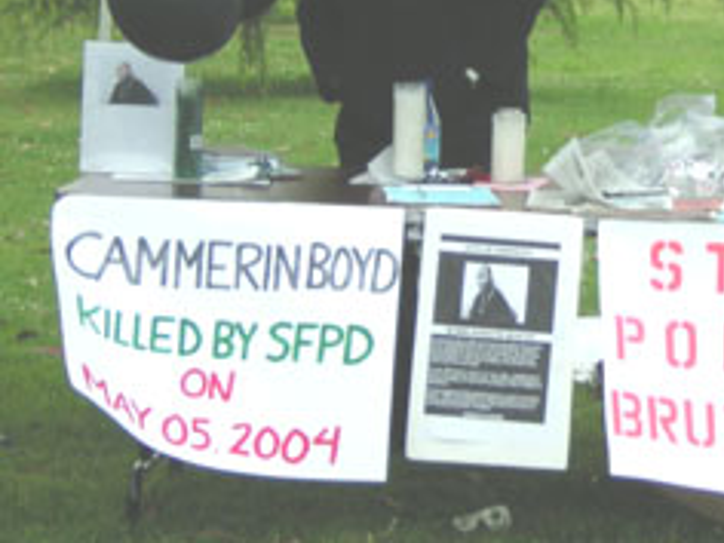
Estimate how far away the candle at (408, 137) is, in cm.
715.0
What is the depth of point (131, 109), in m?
7.030
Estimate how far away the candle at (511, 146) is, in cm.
722.0
